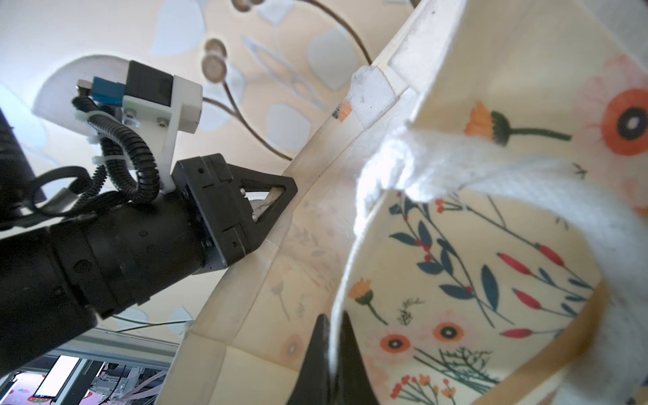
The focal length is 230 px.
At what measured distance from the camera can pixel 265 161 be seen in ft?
1.055

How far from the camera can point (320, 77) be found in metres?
0.288

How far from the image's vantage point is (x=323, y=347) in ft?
0.224

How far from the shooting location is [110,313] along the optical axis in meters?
0.120

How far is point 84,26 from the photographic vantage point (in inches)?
8.85

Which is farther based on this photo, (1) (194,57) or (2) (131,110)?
(1) (194,57)

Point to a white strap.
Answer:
(491, 167)

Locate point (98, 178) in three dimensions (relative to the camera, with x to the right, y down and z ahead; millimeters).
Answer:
(-158, -11, 153)

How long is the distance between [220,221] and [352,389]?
0.370 feet

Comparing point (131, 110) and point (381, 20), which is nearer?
point (131, 110)

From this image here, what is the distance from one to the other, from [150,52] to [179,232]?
0.733ft

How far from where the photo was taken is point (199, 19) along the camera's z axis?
0.784 feet

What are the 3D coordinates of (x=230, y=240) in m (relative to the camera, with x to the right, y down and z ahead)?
(-0.063, 0.025, 0.139)

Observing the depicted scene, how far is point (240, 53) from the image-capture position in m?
0.260

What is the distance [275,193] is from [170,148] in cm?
8.4

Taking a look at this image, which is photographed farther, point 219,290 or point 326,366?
point 219,290

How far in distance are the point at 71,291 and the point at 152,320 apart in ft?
1.469

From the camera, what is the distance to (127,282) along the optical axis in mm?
123
